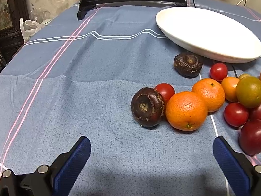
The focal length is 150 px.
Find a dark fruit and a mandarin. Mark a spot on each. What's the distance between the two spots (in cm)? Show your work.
Dark fruit: pixel (147, 110), depth ≈ 15.6 cm
Mandarin: pixel (186, 111), depth ≈ 14.1 cm
Offset in the image plane ≈ 3.8 cm
Depth offset = 15.6 − 14.1 = 1.5 cm
Straight-line distance = √(offset in the image plane² + depth offset²) = √(3.8² + 1.5²) = 4.1 cm
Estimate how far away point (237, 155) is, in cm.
7.8
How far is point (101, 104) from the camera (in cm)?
18.8
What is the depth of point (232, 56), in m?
0.209
